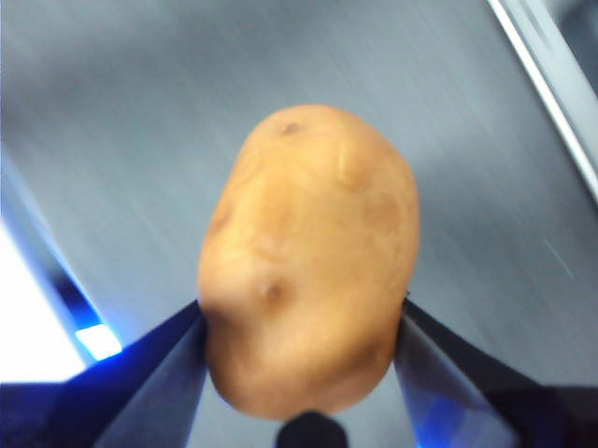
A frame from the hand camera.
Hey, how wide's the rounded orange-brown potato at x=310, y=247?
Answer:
53 millimetres
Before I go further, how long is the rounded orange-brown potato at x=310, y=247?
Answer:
80 millimetres
